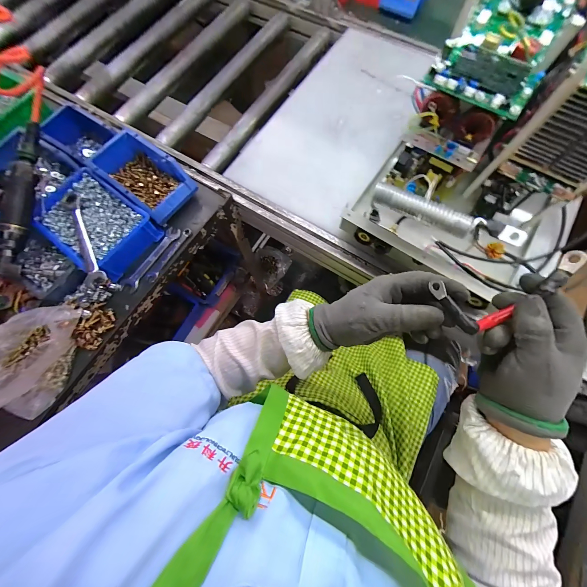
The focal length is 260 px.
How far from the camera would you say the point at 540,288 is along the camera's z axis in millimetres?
239

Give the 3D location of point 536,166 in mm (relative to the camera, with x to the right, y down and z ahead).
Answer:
(390, -203, 411)

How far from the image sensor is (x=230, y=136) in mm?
634

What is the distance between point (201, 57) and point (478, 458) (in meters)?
1.18

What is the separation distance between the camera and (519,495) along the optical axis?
0.23 metres

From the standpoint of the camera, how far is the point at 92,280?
437mm

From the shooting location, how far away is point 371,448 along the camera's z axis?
0.27 metres

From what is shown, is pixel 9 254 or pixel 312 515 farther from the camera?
pixel 9 254

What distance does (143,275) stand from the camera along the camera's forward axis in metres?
0.50

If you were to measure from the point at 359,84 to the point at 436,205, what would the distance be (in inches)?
19.80

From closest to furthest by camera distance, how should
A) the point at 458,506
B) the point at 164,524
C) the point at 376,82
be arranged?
the point at 164,524
the point at 458,506
the point at 376,82

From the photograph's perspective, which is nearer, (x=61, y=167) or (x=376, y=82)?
(x=61, y=167)

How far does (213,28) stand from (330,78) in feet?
1.53

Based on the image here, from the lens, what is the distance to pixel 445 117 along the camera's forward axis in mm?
398

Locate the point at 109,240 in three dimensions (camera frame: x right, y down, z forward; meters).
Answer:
(-0.336, -0.096, 0.468)

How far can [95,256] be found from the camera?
0.45 m

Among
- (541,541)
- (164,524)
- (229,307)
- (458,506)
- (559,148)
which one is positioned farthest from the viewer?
(229,307)

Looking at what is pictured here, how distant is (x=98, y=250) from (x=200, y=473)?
43.8 centimetres

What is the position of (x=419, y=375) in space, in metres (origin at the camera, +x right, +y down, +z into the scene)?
(0.270, 0.174, 0.547)

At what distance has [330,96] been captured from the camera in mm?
633

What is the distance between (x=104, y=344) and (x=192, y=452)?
1.210 feet

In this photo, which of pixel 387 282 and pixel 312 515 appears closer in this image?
pixel 312 515

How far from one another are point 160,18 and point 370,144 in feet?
2.95
